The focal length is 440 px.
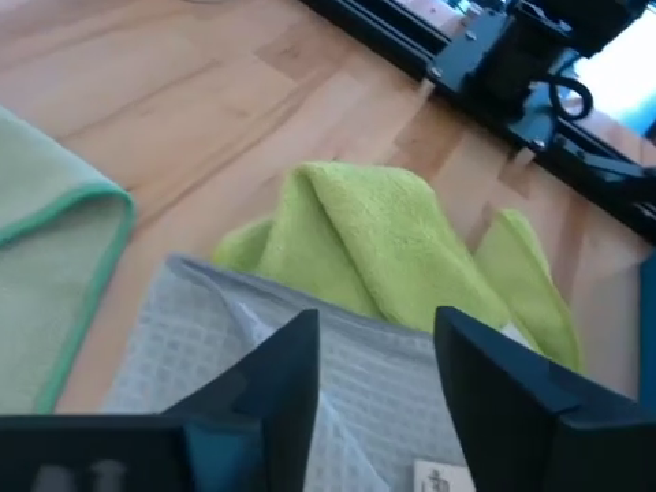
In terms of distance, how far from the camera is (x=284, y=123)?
31.7cm

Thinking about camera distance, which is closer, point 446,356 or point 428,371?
point 446,356

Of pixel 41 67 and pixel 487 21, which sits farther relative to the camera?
pixel 487 21

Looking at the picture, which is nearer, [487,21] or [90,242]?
[90,242]

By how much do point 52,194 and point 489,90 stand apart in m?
0.345

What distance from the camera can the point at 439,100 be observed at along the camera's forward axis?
0.408 metres

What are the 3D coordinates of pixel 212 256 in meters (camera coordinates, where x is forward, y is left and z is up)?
(0.237, 0.061, -0.006)

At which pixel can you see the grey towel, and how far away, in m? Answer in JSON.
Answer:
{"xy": [197, 350], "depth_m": 0.184}

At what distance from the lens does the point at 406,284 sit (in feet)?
0.806

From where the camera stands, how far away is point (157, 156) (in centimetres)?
26.3

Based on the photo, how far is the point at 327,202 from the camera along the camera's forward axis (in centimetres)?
24.9

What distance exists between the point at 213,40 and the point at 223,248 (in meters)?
0.199

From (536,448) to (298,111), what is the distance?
0.993 ft

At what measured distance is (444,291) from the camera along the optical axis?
249 millimetres

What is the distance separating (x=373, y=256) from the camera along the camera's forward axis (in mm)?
244

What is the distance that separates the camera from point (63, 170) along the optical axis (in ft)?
0.709

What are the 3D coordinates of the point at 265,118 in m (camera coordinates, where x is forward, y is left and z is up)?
(0.313, 0.044, 0.090)

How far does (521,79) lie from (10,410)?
0.403 meters
